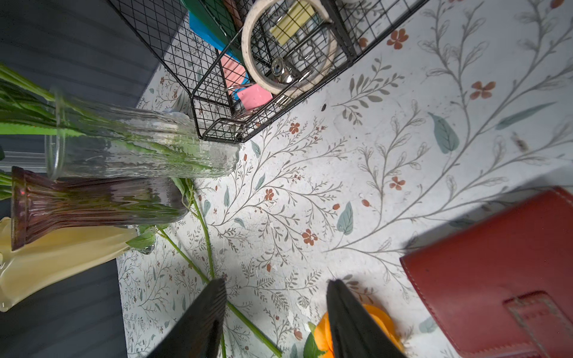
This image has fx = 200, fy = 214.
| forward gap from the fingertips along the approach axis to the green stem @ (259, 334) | 10 centimeters |
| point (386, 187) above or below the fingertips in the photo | Above |
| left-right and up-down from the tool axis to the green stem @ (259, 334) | Left: 3 centimeters, then down: 23 centimeters |
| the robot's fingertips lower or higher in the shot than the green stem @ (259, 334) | Higher |
